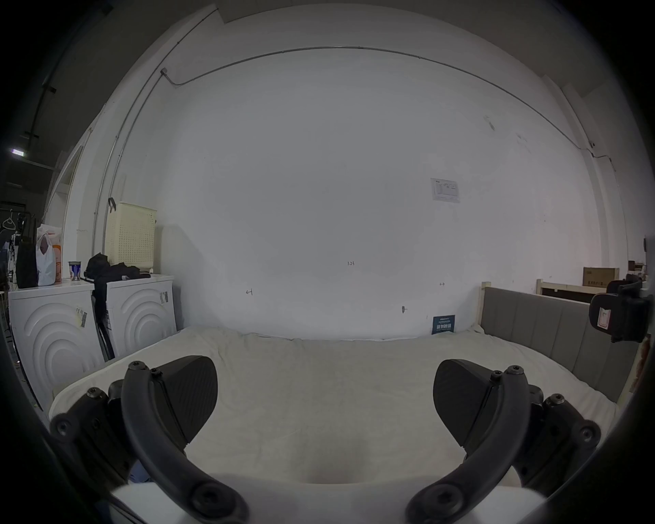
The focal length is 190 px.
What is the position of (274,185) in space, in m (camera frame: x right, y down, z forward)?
(-0.352, -0.508, 1.183)

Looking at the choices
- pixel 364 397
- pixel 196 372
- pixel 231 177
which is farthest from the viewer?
pixel 231 177

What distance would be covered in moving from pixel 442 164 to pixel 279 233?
48.85 inches

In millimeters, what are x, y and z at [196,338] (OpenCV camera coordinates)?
(-748, 431, 894)

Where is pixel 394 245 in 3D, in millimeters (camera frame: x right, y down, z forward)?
(412, -111, 1152)

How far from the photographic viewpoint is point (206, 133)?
120.7 centimetres

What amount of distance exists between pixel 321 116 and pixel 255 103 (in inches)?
23.92

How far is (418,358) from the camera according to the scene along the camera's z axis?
80.2cm

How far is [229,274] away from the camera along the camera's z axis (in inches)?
47.31

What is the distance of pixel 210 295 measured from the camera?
121.0 centimetres

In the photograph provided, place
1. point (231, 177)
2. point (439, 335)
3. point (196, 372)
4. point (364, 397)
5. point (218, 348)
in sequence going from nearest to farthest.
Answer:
point (196, 372) → point (364, 397) → point (218, 348) → point (439, 335) → point (231, 177)

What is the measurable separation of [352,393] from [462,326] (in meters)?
1.026

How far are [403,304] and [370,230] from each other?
1.674ft

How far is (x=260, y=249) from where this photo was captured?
119.0cm

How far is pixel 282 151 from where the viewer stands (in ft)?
3.863

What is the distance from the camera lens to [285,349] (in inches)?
36.73

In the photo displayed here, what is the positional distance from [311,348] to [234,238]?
85.0 centimetres

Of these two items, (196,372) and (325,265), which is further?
(325,265)

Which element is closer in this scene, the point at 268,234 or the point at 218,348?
the point at 218,348

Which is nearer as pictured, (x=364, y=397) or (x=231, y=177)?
(x=364, y=397)

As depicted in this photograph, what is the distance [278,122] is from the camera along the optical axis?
1175 mm

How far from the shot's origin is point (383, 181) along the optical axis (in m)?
1.151

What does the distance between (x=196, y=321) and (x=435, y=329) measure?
1724 millimetres
